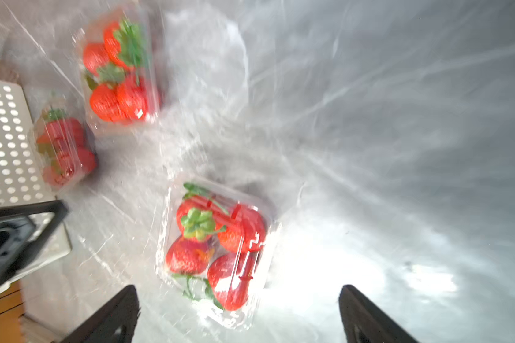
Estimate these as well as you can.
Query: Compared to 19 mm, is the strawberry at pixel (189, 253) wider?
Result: yes
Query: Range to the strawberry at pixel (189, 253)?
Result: It's 17.9 cm away.
